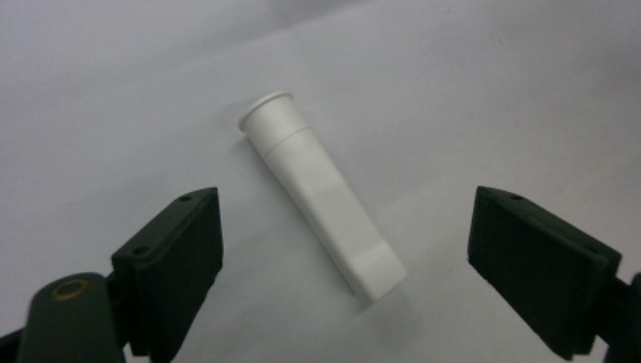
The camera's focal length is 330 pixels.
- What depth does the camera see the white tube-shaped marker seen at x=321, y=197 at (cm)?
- Around 12.6 centimetres.
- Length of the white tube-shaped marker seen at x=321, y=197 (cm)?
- Best guess, 8.8 centimetres.
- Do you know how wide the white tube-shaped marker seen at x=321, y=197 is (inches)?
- About 0.8 inches.
